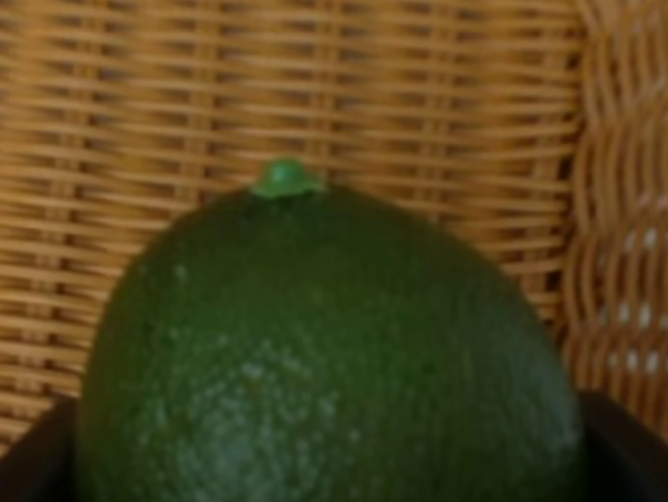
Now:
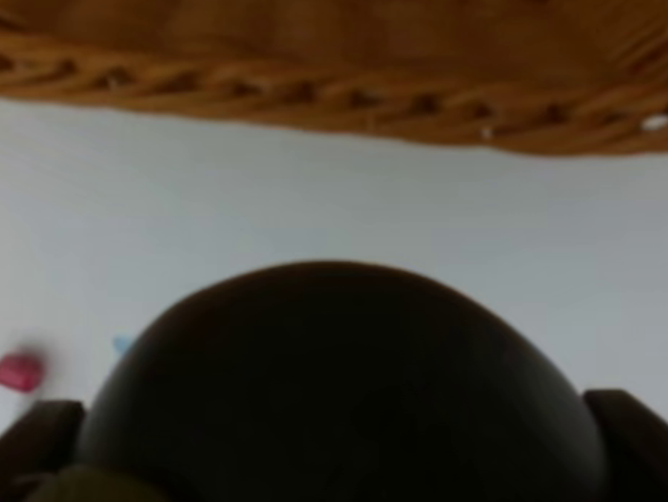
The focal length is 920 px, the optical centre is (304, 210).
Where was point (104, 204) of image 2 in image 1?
out of view
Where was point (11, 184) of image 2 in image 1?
out of view
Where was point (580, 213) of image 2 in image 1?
out of view
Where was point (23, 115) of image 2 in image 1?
out of view
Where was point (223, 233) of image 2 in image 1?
out of view
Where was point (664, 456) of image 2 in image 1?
on the gripper
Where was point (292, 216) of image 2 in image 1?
out of view
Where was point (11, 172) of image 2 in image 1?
out of view
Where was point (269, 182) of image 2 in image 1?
out of view
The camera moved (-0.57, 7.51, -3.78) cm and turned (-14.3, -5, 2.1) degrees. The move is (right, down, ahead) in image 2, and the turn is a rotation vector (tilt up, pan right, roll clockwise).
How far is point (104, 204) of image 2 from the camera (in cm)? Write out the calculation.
In image 1: out of view, so can't triangulate
Estimated depth ≈ 27.2 cm
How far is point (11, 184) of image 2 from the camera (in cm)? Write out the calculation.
In image 1: out of view, so can't triangulate
Estimated depth ≈ 27.1 cm
